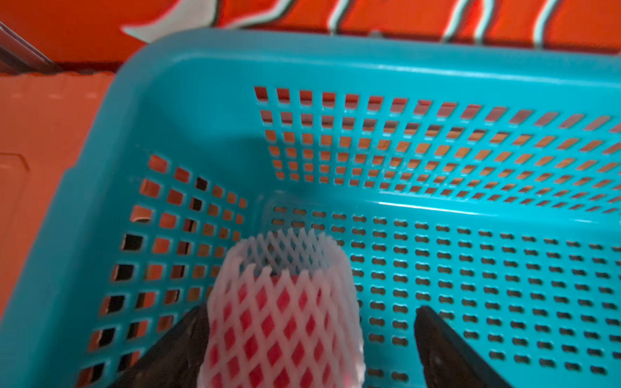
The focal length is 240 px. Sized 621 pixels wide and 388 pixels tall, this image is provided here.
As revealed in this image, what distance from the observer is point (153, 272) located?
10.9 centimetres

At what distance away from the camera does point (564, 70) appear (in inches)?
3.31

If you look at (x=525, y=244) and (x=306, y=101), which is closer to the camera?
(x=306, y=101)

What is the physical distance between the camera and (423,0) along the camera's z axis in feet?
0.451

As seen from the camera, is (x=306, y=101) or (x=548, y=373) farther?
(x=548, y=373)

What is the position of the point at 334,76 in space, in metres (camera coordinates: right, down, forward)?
(0.010, -0.045, 0.094)

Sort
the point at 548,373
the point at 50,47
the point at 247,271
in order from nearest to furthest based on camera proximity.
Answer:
the point at 247,271, the point at 548,373, the point at 50,47

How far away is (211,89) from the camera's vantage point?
0.105 meters

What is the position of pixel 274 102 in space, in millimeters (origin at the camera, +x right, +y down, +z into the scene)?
(-17, -41, 110)

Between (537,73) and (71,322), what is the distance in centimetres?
17.9

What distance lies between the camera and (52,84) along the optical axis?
0.496 ft

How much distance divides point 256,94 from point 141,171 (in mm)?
57

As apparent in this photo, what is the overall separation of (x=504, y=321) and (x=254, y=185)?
0.613ft

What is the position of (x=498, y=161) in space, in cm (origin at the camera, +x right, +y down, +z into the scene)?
(10.4, -1.7, 12.9)

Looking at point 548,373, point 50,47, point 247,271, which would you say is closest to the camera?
point 247,271

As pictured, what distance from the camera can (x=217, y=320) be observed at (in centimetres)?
9.6

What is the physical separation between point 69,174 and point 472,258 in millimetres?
222

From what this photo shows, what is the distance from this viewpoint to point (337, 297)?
0.318 ft

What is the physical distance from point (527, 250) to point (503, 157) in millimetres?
84

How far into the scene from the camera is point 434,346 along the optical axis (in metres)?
0.082

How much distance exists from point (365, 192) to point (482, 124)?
81mm

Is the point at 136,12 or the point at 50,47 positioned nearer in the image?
the point at 136,12

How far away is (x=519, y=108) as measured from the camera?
0.097 meters
